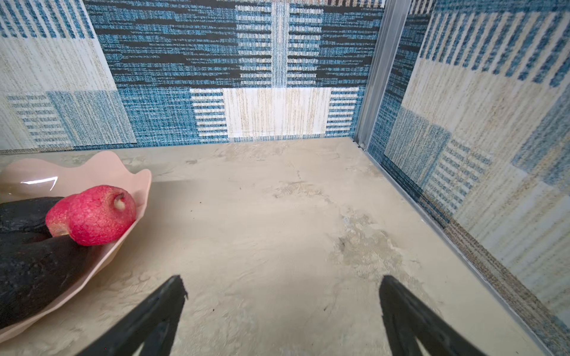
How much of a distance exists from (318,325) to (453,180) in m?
0.301

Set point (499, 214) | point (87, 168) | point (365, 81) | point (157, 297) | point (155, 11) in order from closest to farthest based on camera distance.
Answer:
point (157, 297) < point (499, 214) < point (87, 168) < point (155, 11) < point (365, 81)

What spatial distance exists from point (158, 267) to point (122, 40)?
394 millimetres

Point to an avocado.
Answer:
(37, 271)

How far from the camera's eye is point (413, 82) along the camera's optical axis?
1.264 feet

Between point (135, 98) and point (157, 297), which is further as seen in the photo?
point (135, 98)

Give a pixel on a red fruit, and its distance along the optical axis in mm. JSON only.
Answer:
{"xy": [98, 216], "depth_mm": 185}

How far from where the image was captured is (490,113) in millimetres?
266

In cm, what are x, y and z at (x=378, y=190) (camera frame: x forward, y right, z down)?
(35.4, 17.1, 2.5)

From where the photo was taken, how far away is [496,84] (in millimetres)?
256

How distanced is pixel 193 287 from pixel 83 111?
0.450m

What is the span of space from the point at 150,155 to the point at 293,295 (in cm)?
37.8

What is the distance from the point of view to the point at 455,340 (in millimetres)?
60

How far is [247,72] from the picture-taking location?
43.4cm

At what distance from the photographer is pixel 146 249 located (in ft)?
0.816

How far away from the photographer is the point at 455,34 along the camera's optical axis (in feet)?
0.991

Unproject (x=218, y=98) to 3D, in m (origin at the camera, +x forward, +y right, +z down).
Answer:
(0.452, -0.143, -0.163)

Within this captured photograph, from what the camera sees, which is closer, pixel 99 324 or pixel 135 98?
pixel 99 324

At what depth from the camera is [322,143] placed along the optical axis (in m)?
0.479
